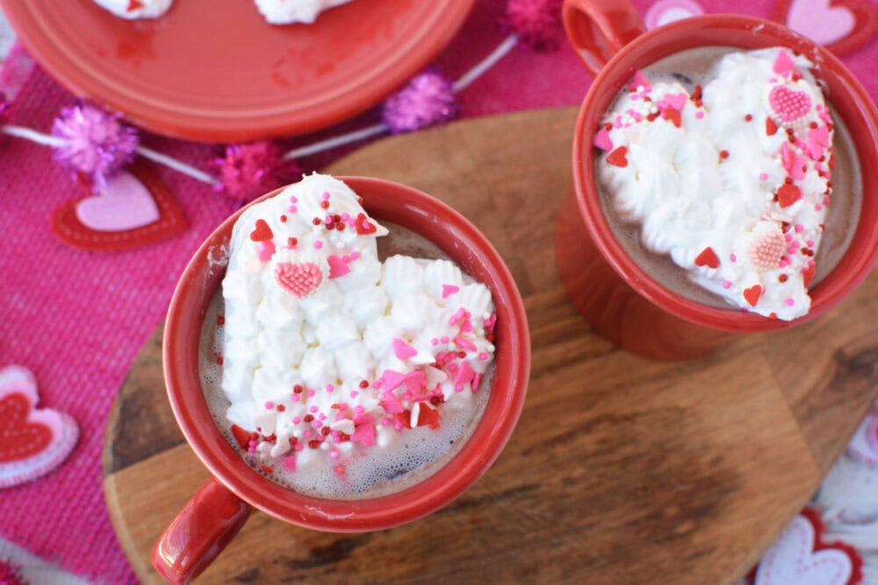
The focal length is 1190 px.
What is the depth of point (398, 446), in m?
0.310
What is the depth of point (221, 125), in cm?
37.2
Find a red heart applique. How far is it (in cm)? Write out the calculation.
Pixel: (119, 214)
Endpoints: (53, 230), (176, 202)
Apparent span = sqrt((176 - 53)^2 + (230 - 202)^2) = 126 px
Physical span ≈ 4.1 cm
Distance from the camera = focal length * physical span / apparent span = 1190 * 4.1 / 126 = 38.7 cm
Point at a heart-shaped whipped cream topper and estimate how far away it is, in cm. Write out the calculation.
Pixel: (340, 330)
Endpoints: (234, 227), (448, 443)
Apparent span = sqrt((448 - 234)^2 + (443 - 227)^2) = 304 px
Physical span ≈ 7.7 cm
Distance from the camera = focal length * physical span / apparent span = 1190 * 7.7 / 304 = 30.1 cm
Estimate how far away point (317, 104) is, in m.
0.377
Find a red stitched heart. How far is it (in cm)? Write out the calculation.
Pixel: (121, 237)
Endpoints: (54, 233), (179, 207)
Apparent span = sqrt((179 - 54)^2 + (233 - 207)^2) = 128 px
Physical span ≈ 4.1 cm
Distance from the camera = focal length * physical span / apparent span = 1190 * 4.1 / 128 = 38.1 cm
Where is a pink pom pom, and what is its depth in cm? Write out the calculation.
Pixel: (254, 170)
Endpoints: (219, 175), (298, 165)
Apparent span = sqrt((298 - 219)^2 + (175 - 165)^2) = 80 px
Physical span ≈ 2.5 cm
Distance from the camera = focal length * physical span / apparent span = 1190 * 2.5 / 80 = 37.2 cm
